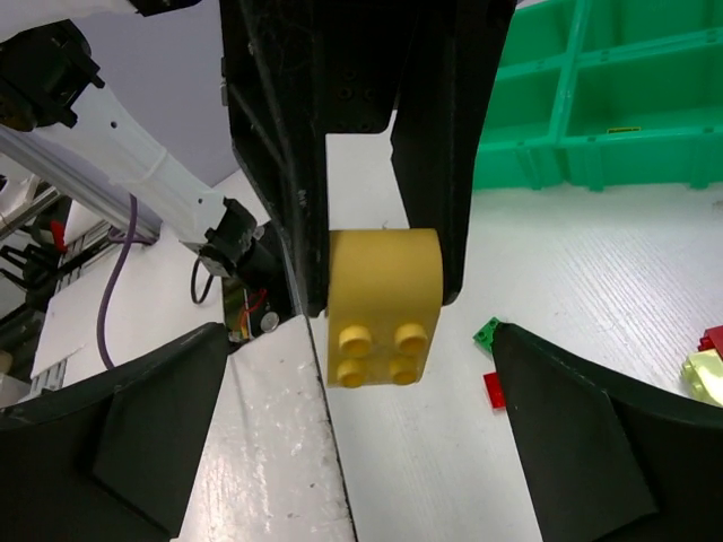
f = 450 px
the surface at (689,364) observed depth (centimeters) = 34
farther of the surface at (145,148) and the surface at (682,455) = surface at (145,148)
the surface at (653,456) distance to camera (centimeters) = 7
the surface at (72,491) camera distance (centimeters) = 7
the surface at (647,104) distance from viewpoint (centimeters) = 48
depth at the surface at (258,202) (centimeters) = 76
